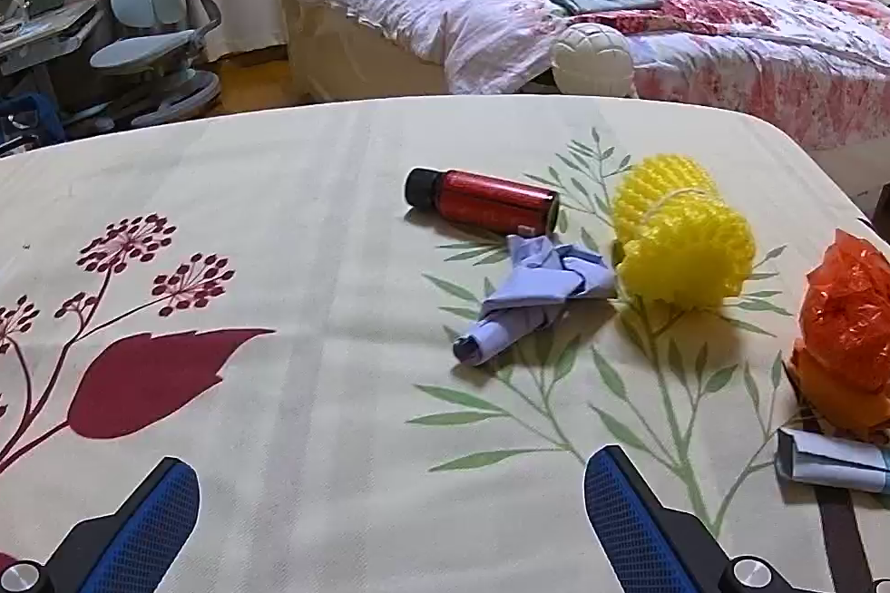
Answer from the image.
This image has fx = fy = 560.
Operator: Camera stays still; the floral cover located at (692, 14) moves. Right or left to be horizontally centred?
Robot: left
Operator: Left or right: which way does the red bottle travel to reach the floral cover located at (692, 14) in this shot?
Robot: right
Operator: Could you check if the crumpled pale purple scrap is to the left or right of the floral cover located at (692, 14) in this image?
Robot: left
Operator: The crumpled pale purple scrap won't move. To reach it, does the floral cover located at (692, 14) go up or down in the image?
Robot: down
Operator: Against the floral cover located at (692, 14), is the crumpled pale purple scrap nearer to or farther from the camera? Reply closer or farther.
Robot: closer
Operator: To bring the crumpled pale purple scrap over to the red bottle, does the robot need to move it down or up in the image?
Robot: up
Operator: would the red bottle travel farther from the camera or closer to it on its way to the floral cover located at (692, 14)?
Robot: farther
Operator: Assess: is the red bottle narrow enough for a finger spread of 5 cm? Yes or no?
Robot: yes
